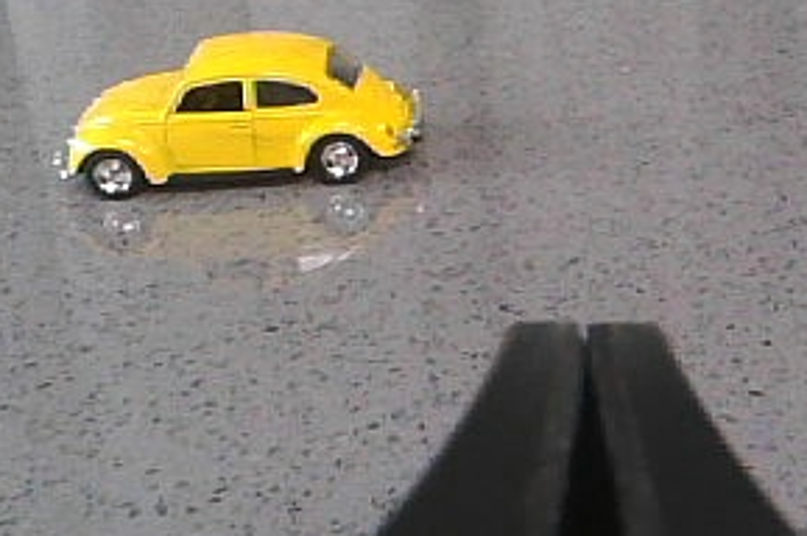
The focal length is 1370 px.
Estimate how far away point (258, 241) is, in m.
0.398
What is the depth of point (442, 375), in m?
0.331
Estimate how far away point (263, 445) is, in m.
0.310
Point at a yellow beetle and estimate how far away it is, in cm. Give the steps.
Position in the image: (266, 96)
Edge pixels: (79, 121), (419, 99)
Size in pixels = √((419 - 79)² + (121 - 99)²) = 341 px
True size ≈ 10.4 cm
Depth = focal length · true size / size in pixels = 1370 · 10.4 / 341 = 41.8 cm
